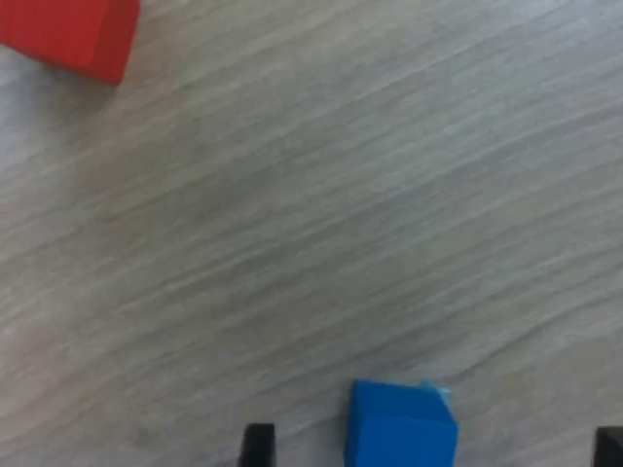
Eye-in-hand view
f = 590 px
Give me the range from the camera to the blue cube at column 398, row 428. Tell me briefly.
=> Around 6.1 inches.
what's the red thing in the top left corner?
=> It's a plain red block, partly cut off by the edge of the photo.
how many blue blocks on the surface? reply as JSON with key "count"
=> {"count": 1}
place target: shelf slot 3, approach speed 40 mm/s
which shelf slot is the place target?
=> The place target is shelf slot 3.
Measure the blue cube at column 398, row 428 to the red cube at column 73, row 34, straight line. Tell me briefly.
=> Roughly 5.0 inches in a straight line.
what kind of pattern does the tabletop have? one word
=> Woodgrain
